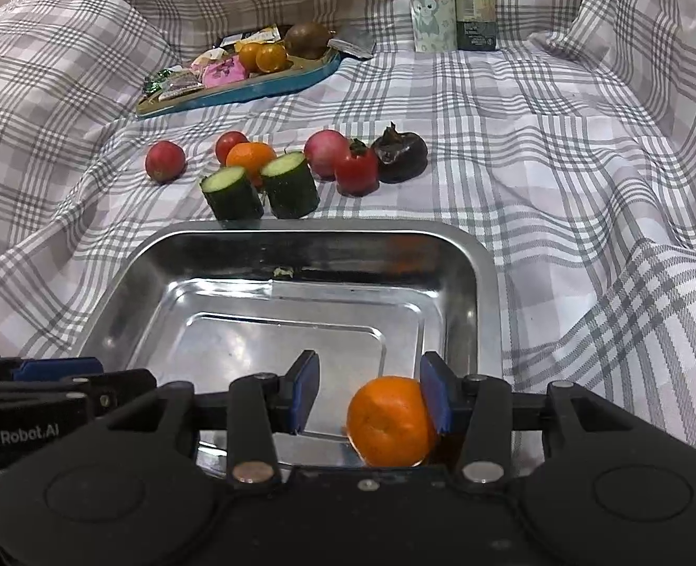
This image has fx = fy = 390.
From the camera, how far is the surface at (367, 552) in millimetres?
43
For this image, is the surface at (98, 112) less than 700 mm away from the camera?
Yep.
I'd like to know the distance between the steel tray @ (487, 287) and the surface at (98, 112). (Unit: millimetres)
583
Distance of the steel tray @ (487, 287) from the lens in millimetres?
194
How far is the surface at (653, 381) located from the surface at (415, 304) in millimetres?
147
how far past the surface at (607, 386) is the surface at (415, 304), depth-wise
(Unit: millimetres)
104
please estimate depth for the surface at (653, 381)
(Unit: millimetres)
100
